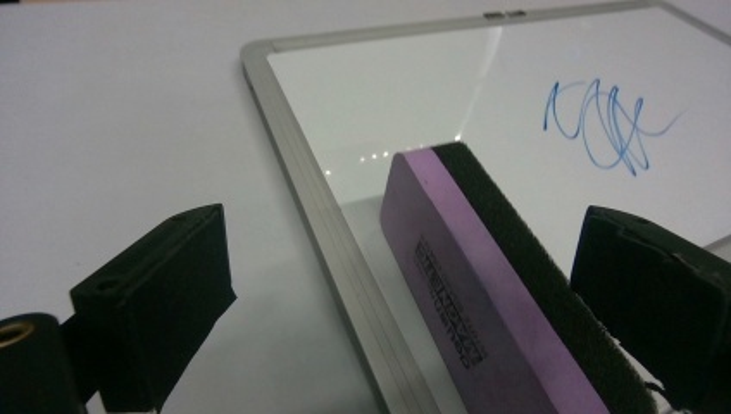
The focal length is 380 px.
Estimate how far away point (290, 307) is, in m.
0.162
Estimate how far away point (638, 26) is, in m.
0.361
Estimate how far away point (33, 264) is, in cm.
16.3
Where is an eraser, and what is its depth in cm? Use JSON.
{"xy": [533, 359], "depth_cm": 10.0}
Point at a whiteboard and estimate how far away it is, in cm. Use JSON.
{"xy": [580, 92], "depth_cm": 27.7}
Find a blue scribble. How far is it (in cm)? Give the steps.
Pixel: (618, 119)
Edges: (549, 97), (643, 144)
Size in pixels = sqrt((643 - 549)**2 + (144 - 97)**2) = 105 px
True size ~ 6.8 cm
Depth = focal length * true size / size in pixels = 380 * 6.8 / 105 = 24.6 cm
